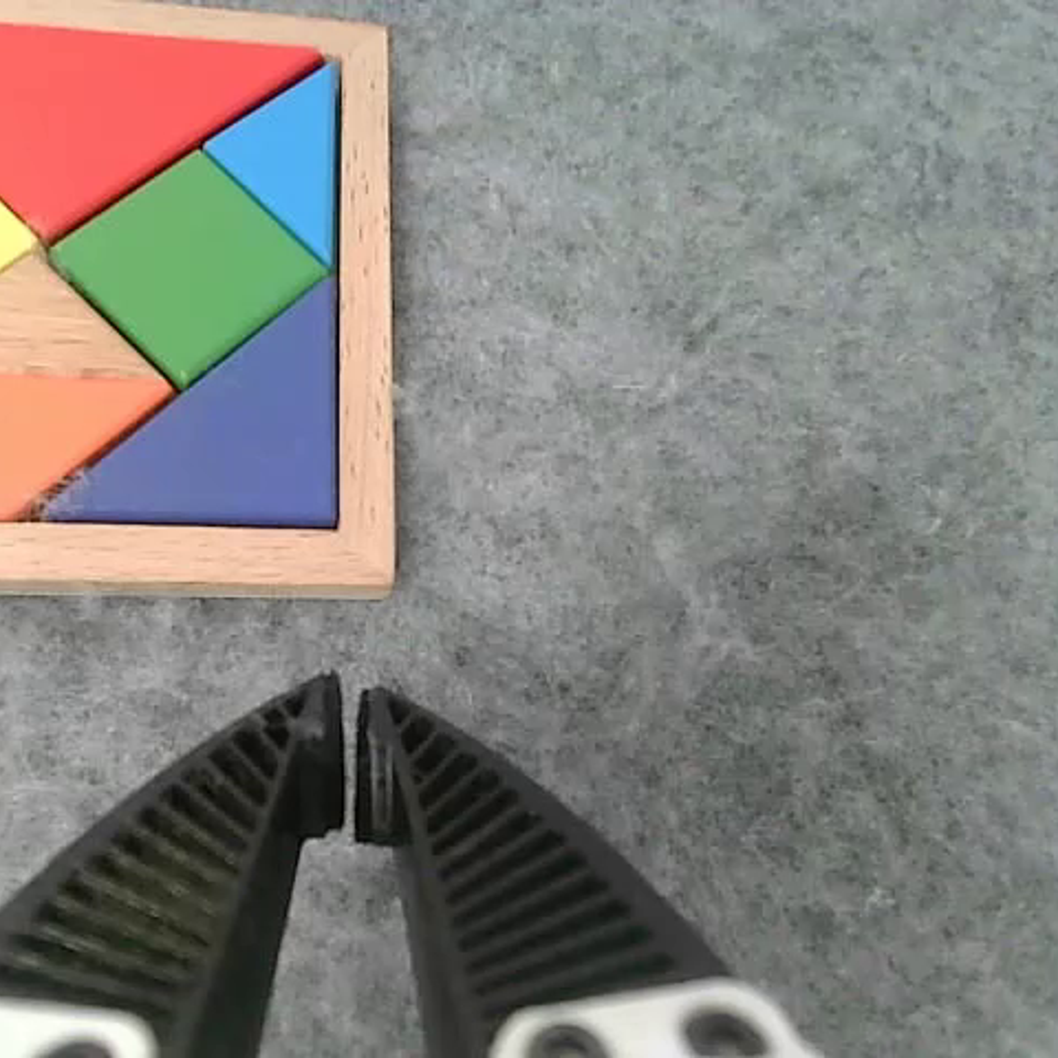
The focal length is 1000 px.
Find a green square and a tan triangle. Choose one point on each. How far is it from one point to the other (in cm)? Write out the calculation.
Green square: pixel (188, 265), depth ≈ 18.3 cm
Tan triangle: pixel (20, 325), depth ≈ 17.5 cm
Gap in the image plane ≈ 3.0 cm
Depth gap = 18.3 - 17.5 = 0.8 cm
Straight-line distance = sqrt(gap in the image plane^2 + depth gap^2) = sqrt(3.0^2 + 0.8^2) = 3.1 cm
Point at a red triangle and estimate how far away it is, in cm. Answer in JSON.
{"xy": [60, 115], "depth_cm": 18.8}
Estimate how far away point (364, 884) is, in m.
0.151
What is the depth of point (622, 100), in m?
0.204
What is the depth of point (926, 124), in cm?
20.9
